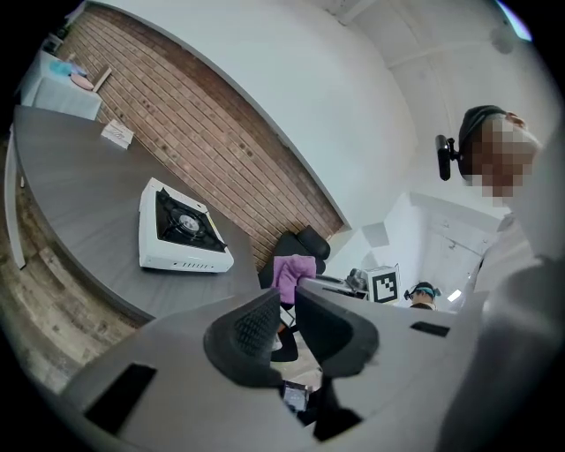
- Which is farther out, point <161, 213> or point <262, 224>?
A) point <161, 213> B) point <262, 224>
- B
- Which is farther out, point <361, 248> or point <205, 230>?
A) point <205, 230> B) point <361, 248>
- B
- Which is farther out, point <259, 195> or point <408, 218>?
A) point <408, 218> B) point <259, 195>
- A
